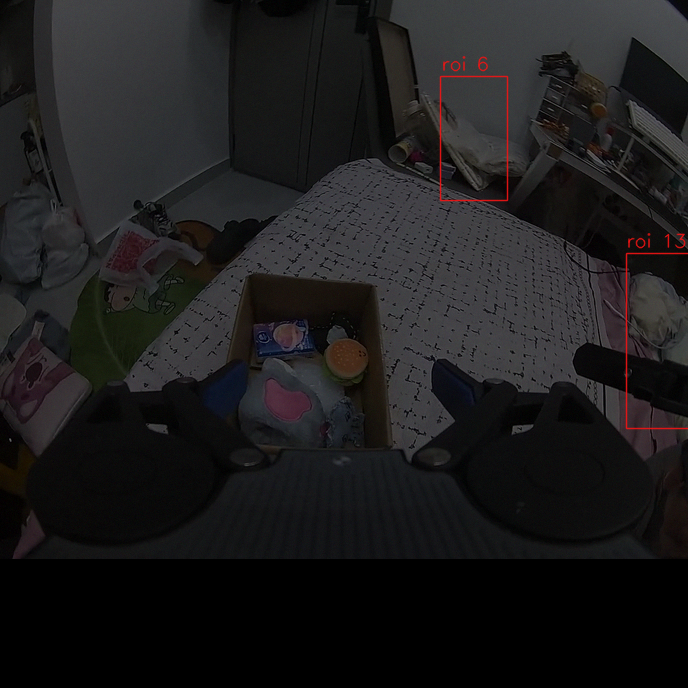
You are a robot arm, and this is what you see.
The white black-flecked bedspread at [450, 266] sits 56.0 cm from the camera.
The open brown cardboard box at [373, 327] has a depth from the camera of 35.6 cm.
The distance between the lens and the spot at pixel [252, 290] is 38.4 cm.
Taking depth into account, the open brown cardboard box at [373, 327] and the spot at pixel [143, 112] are 129.4 cm apart.
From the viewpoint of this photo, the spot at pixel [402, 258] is 55.9 cm away.
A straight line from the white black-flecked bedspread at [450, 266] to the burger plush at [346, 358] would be 30.8 cm long.
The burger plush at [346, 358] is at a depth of 35.1 cm.
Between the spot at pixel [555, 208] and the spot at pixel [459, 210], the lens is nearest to the spot at pixel [459, 210].
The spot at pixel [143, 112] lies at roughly 97.8 cm from the camera.
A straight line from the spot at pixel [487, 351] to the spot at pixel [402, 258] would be 22.1 cm long.
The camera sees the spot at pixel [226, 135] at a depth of 152.4 cm.
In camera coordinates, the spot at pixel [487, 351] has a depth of 43.3 cm.
